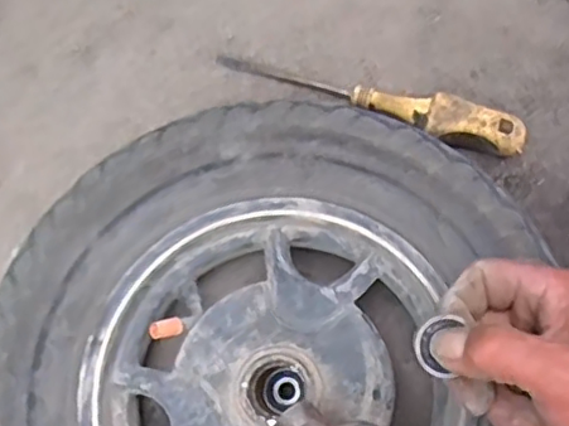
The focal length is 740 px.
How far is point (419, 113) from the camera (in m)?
0.48
